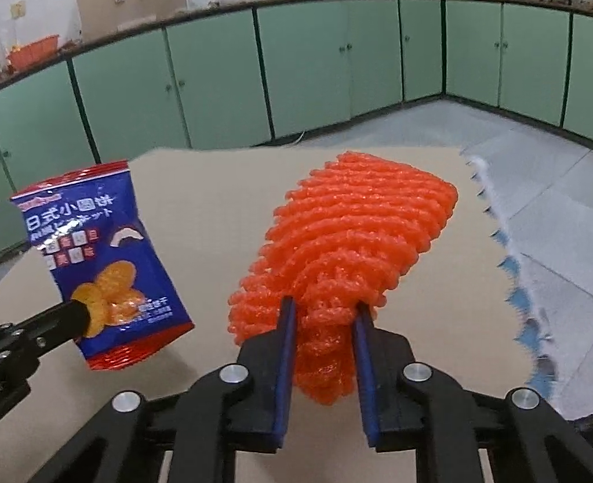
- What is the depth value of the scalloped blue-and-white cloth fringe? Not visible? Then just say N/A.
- Close to 0.254 m.
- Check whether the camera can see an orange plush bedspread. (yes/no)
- no
